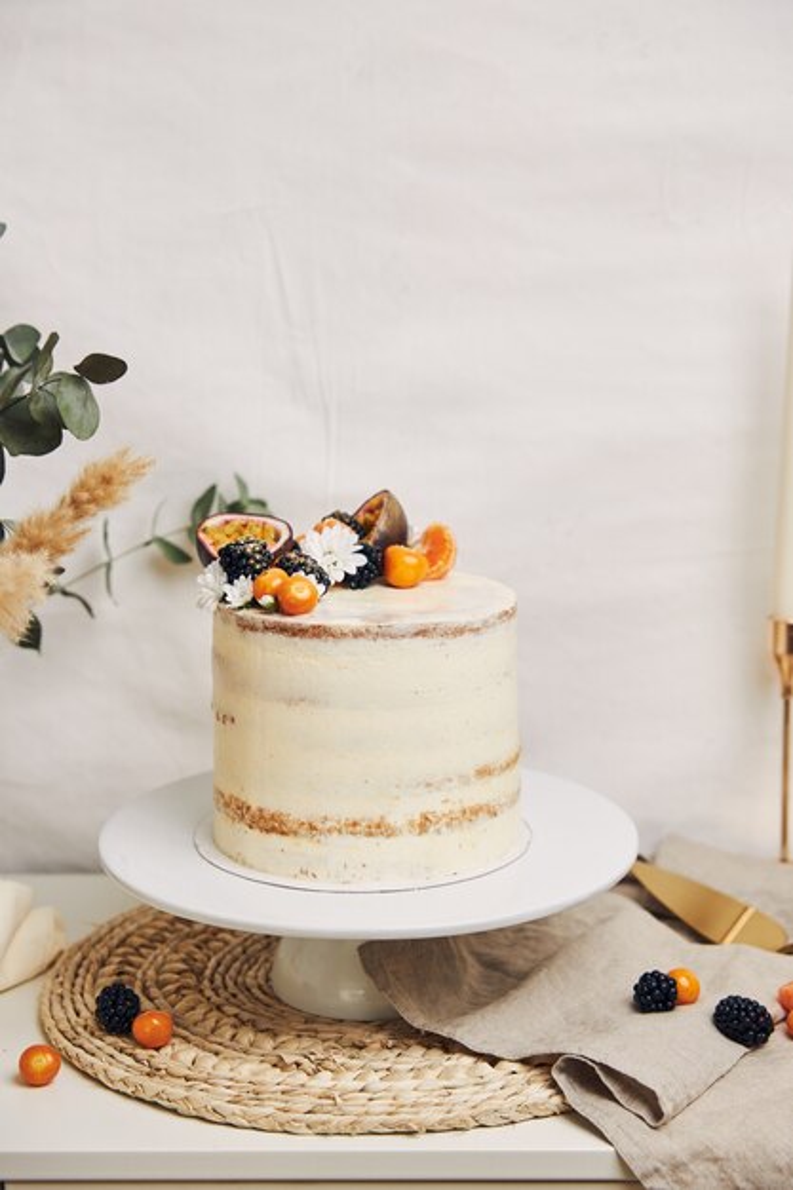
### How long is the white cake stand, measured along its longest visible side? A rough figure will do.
10 inches

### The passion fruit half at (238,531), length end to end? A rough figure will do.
2 inches

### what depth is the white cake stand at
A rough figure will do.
42 inches

